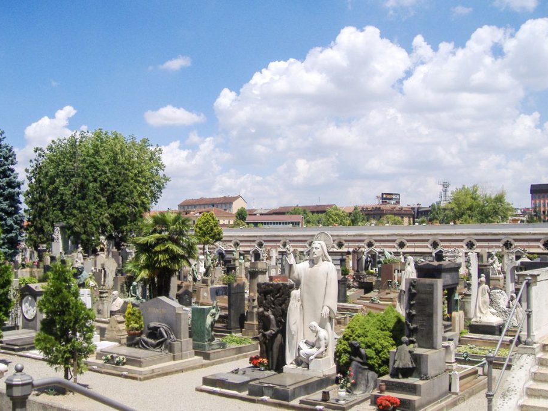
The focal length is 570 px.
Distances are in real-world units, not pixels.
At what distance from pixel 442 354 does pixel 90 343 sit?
7118 mm

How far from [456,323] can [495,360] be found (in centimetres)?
258

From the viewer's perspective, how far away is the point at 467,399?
1137 cm

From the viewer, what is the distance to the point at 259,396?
1172cm

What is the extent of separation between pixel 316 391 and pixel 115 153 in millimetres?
35524

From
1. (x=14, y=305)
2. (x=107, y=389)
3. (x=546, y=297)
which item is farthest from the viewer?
(x=14, y=305)

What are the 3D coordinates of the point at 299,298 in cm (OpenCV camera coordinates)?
(59, 212, 1314)

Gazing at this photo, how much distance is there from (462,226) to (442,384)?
39.4 meters

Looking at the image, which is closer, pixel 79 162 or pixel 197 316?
pixel 197 316

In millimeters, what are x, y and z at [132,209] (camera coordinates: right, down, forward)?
(-10946, 326, 44119)

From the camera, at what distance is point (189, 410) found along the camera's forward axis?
11.1 meters

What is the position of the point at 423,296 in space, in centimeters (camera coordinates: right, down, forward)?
(295, 181, 1142)

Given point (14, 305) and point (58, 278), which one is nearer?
point (58, 278)

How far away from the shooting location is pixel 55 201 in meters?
40.8

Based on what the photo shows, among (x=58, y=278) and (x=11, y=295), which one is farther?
(x=11, y=295)

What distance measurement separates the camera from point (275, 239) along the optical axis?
56855 mm

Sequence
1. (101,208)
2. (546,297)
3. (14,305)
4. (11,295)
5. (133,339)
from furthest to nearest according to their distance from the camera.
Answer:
(101,208) → (11,295) → (14,305) → (133,339) → (546,297)

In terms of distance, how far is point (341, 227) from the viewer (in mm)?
53781

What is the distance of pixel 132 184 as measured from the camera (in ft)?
144

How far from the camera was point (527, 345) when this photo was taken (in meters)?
9.49

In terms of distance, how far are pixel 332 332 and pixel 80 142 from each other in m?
36.5

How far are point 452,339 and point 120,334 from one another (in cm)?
957

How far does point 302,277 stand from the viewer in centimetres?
1319
